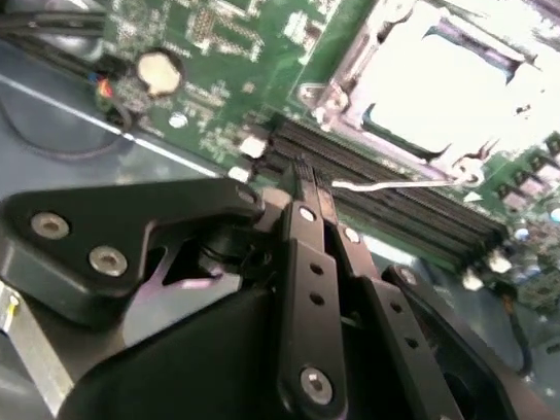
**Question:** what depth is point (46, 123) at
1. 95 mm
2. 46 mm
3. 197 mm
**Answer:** 3

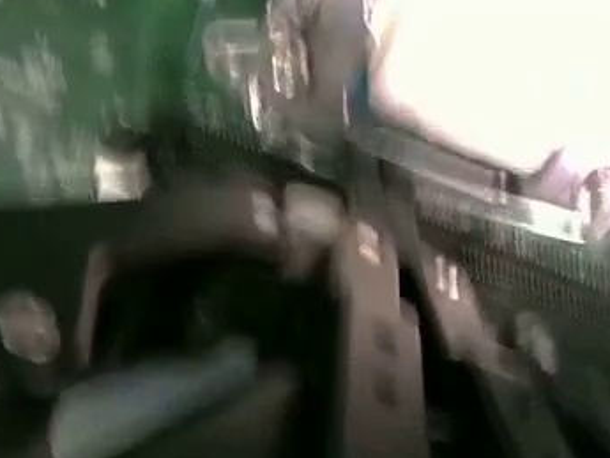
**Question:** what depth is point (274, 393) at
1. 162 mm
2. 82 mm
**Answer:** 2

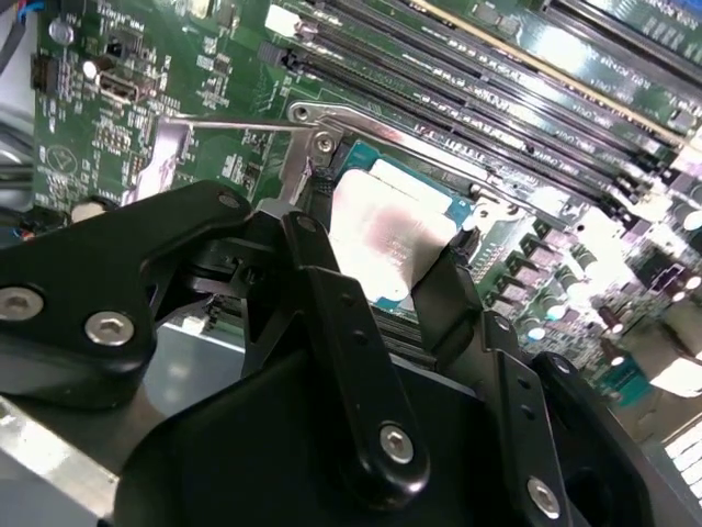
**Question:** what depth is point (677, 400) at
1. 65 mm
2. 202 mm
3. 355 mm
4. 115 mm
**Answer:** 2

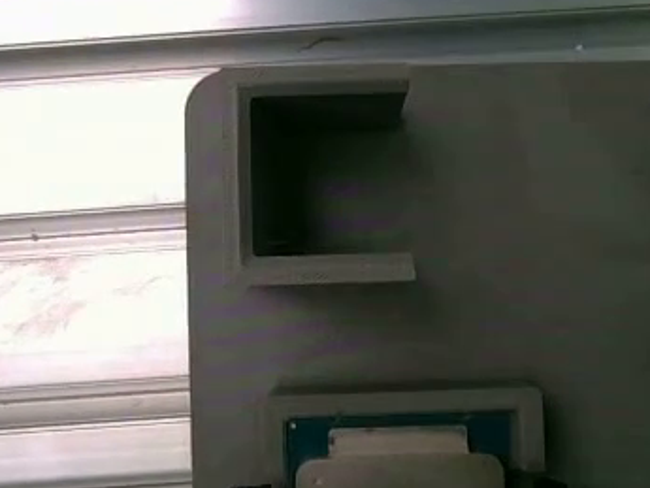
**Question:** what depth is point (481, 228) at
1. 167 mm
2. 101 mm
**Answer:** 1

